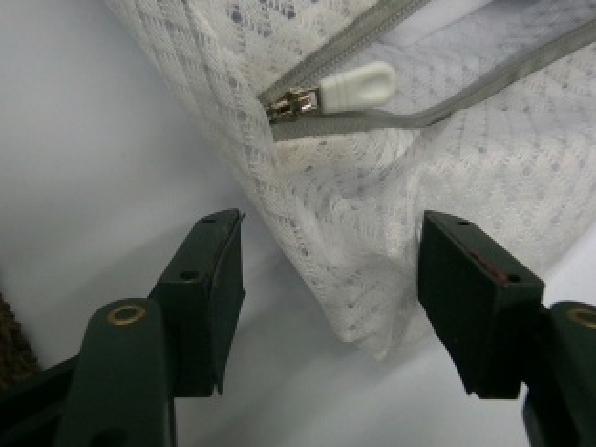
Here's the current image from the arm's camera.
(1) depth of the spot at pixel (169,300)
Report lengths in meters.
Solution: 0.070 m
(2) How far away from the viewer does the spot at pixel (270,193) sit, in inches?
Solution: 3.5 in
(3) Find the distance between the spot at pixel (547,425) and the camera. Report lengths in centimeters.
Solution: 6.3 cm
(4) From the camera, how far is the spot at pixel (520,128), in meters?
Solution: 0.121 m
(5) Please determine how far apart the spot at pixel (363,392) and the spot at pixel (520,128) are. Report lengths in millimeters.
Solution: 90 mm
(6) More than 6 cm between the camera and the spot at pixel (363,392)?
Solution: yep
